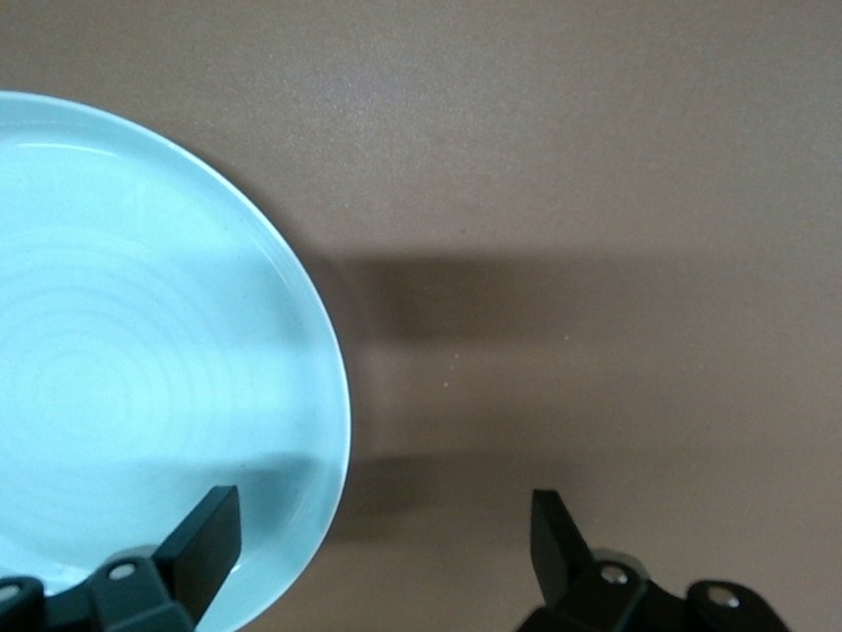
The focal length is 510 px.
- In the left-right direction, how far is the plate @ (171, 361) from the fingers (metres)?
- Probably 0.073 m left.
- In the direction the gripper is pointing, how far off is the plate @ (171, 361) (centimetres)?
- 1.1 cm forward.
